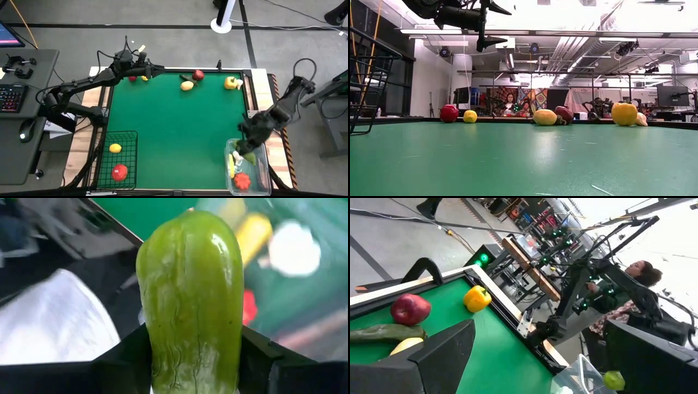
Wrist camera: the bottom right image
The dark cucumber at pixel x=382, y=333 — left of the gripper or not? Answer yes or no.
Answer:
Yes.
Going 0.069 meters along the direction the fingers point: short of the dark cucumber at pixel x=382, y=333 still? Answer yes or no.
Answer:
Yes.
